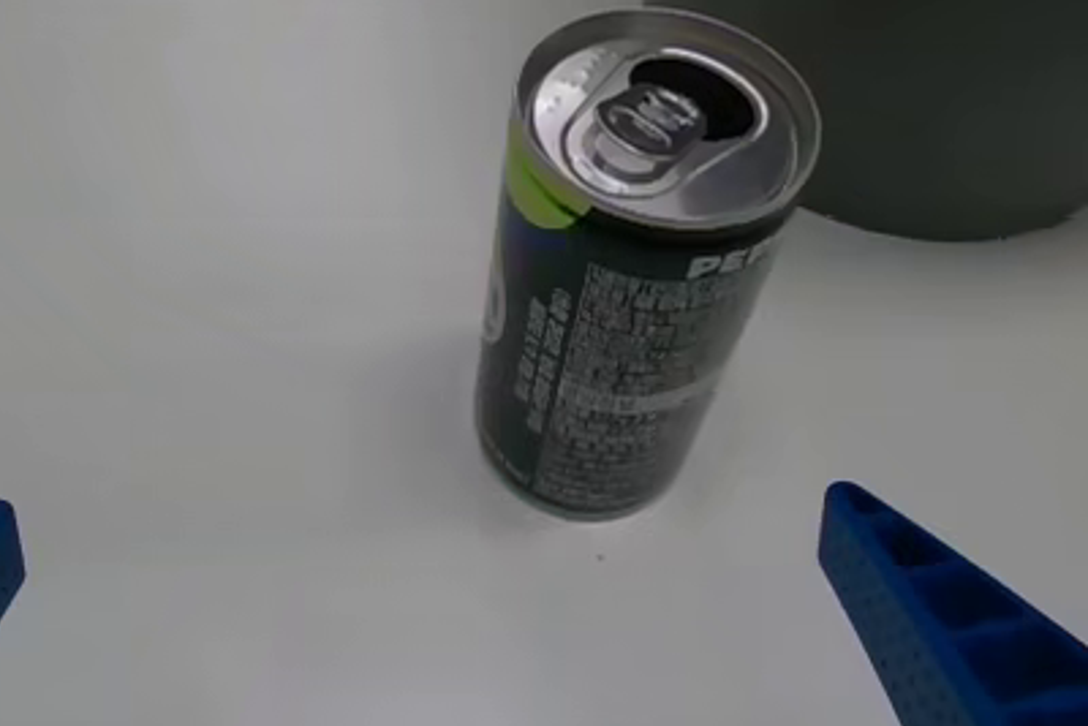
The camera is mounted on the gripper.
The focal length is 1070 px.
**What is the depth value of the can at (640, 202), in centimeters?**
17.4 cm

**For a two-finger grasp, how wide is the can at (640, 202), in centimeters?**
4.9 cm

